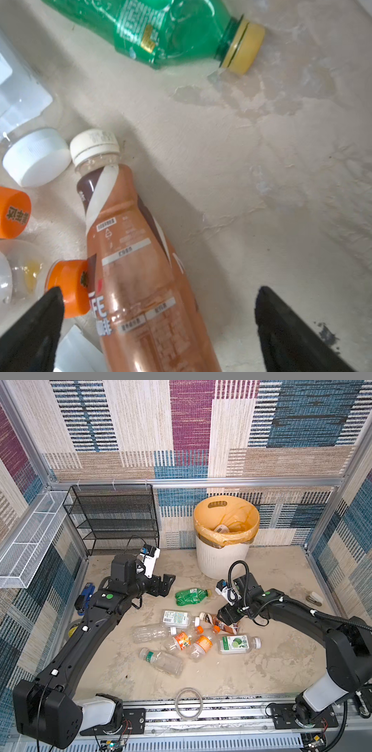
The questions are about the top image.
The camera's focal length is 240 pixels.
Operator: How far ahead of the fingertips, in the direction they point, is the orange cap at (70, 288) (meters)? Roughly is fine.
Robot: 0.03 meters
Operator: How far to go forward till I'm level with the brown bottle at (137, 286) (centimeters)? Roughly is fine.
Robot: 2 centimeters
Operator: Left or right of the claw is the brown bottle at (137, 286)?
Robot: left
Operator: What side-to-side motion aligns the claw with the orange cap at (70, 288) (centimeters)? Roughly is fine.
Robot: 5 centimeters to the left
